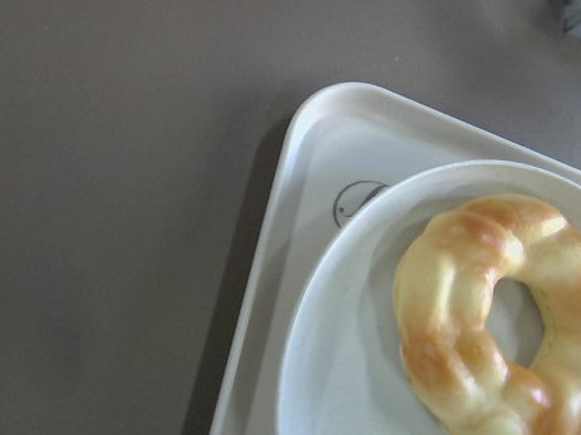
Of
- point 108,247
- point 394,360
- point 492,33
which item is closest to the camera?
point 108,247

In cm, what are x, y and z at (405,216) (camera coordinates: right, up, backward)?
(4.7, 0.1, -24.0)

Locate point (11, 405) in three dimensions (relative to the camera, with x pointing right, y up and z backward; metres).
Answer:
(-0.091, -0.061, -0.189)

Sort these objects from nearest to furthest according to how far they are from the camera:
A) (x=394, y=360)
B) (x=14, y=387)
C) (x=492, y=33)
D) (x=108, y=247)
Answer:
(x=14, y=387) < (x=108, y=247) < (x=394, y=360) < (x=492, y=33)

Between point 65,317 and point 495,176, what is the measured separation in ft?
0.583

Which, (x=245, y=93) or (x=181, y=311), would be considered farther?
(x=245, y=93)

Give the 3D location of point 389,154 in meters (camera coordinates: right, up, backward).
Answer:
(0.044, 0.028, -0.259)

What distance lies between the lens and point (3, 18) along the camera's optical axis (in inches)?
8.41

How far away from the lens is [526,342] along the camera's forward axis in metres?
0.256

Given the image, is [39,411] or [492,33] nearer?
[39,411]

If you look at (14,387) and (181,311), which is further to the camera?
(181,311)

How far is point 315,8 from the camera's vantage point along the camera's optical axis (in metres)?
0.265

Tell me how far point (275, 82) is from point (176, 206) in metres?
0.071

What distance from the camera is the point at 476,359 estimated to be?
0.215 m

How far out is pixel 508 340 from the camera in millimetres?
252

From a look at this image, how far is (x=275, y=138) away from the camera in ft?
0.796

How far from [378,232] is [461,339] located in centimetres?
5.0

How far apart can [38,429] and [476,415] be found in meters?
0.150

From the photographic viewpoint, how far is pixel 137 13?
23.4cm

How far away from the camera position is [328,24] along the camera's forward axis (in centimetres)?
26.5

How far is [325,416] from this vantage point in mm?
216

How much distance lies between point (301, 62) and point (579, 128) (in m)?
0.155

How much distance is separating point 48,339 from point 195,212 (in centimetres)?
6.9
